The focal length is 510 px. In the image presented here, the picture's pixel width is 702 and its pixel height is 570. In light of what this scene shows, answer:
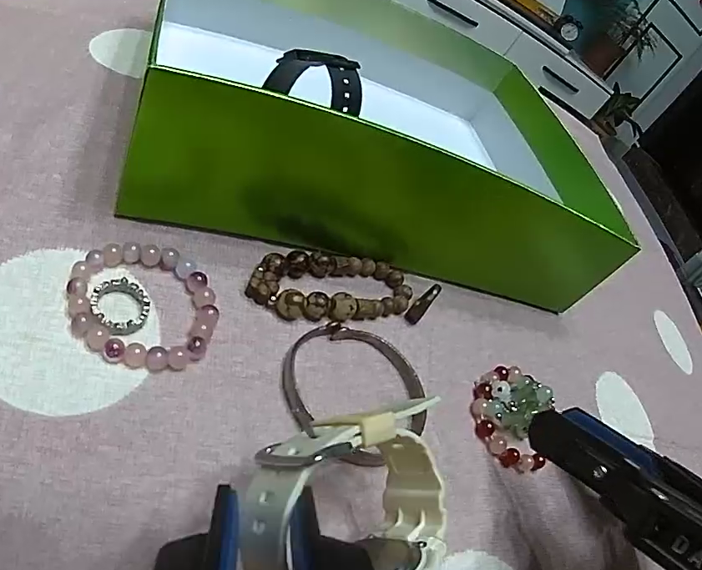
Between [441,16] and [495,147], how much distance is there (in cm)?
171.8

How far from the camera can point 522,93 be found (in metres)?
0.39

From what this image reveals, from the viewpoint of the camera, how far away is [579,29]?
6.646 ft

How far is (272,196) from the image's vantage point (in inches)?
8.10

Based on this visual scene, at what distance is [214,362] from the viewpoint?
0.18m

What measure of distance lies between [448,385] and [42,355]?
0.17 metres

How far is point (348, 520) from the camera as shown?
0.17 m

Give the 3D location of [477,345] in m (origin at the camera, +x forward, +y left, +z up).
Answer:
(0.261, -0.066, -0.029)

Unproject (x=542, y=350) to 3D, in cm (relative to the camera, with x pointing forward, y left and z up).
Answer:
(29.1, -11.5, -3.5)

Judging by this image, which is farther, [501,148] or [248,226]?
[501,148]

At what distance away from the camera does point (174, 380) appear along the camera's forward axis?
16.8cm

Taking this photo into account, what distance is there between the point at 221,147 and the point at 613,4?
263.2 cm

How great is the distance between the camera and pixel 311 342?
0.21 meters

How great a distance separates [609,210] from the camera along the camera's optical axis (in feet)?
0.99

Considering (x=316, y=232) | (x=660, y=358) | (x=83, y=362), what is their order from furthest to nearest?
(x=660, y=358) > (x=316, y=232) > (x=83, y=362)

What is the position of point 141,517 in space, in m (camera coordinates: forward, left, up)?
(0.134, 0.062, -0.070)

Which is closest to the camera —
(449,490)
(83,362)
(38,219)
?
(83,362)

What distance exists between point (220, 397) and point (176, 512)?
4.5 centimetres

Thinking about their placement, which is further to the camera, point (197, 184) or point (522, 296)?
point (522, 296)

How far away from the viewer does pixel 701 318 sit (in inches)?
70.07

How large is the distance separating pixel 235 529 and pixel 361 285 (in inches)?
6.19

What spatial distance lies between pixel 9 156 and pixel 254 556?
198mm

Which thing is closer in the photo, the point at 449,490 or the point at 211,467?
the point at 211,467
